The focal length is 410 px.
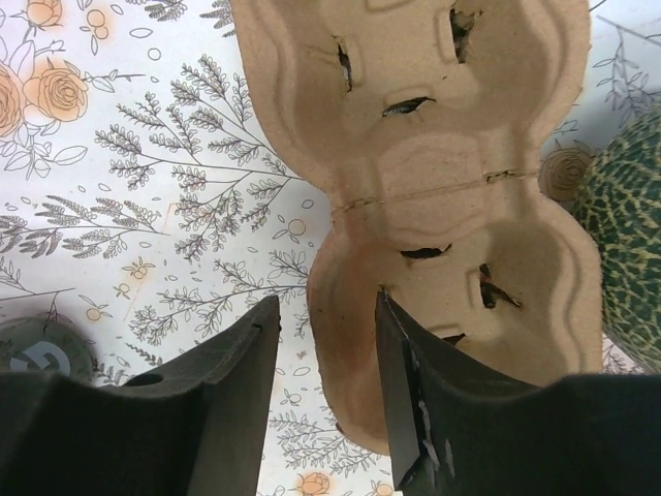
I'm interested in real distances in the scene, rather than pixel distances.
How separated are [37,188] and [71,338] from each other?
0.282 feet

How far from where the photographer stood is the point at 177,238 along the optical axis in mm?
223

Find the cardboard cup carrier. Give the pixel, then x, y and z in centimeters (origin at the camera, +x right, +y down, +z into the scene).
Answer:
[444,207], at (4.0, -1.6, 14.1)

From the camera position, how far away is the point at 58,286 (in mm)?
236

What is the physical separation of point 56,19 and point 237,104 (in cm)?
9.8

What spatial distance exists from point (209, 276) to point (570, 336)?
0.176 metres

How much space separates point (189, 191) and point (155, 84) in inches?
2.18

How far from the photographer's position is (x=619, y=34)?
0.182 metres

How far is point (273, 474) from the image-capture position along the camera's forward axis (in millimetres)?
260

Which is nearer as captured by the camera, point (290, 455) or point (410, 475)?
point (410, 475)

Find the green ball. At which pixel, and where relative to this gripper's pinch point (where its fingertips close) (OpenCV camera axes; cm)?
[630,269], offset (9.5, -1.4, -2.3)

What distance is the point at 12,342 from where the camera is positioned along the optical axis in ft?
0.678

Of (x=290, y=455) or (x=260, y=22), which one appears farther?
(x=290, y=455)

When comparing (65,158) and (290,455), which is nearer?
(65,158)

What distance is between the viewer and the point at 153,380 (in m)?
0.072

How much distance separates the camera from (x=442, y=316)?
0.571 ft

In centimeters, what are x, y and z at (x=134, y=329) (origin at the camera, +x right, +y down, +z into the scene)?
(-11.6, 4.5, 23.9)

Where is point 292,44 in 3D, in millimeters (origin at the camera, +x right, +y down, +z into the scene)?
(-13, -70, 136)

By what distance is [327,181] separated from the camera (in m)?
0.143
